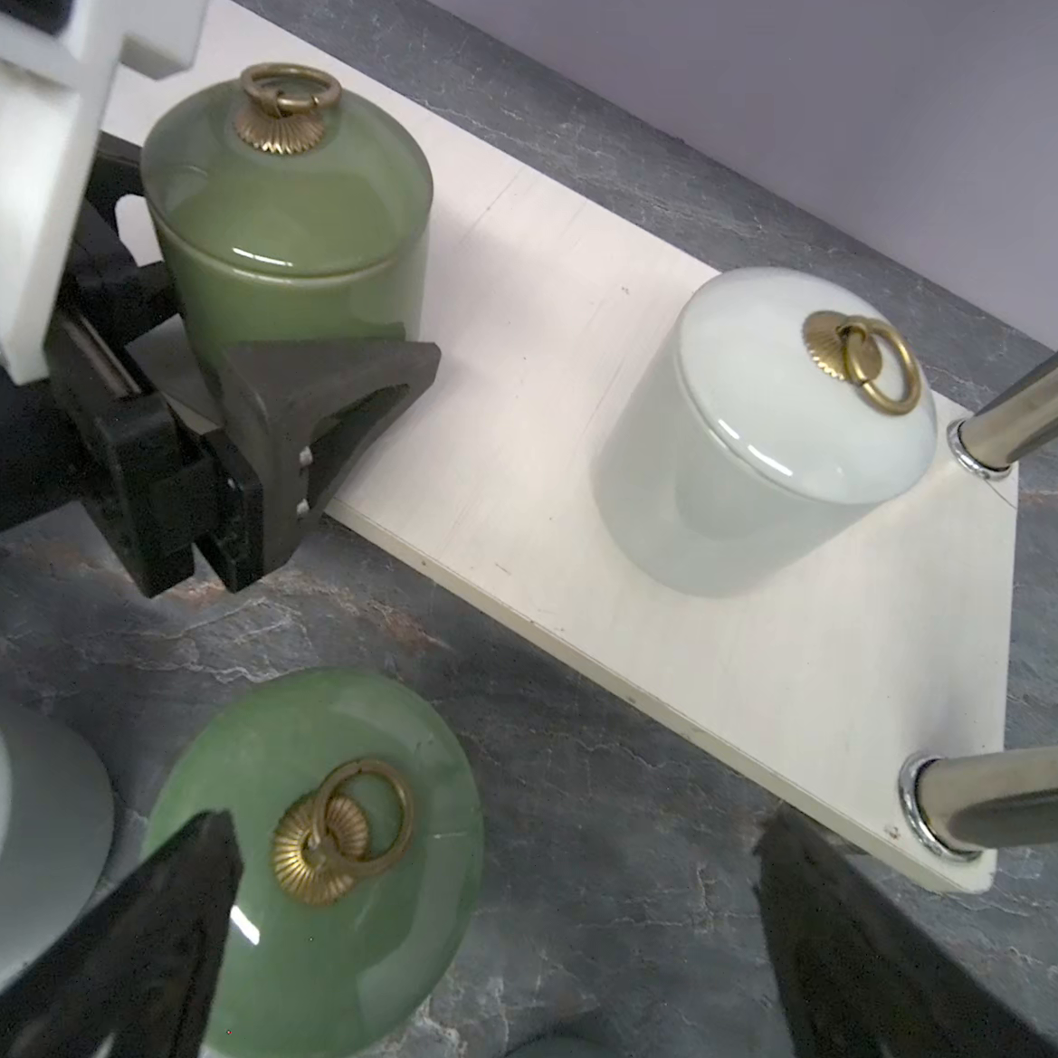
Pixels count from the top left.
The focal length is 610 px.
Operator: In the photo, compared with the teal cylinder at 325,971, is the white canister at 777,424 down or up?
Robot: up
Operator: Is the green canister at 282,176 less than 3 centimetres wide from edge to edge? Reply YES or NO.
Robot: NO
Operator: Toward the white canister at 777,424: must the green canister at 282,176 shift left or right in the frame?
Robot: right
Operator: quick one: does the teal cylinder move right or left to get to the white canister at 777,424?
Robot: right
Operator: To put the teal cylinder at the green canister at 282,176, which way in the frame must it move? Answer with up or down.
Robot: up
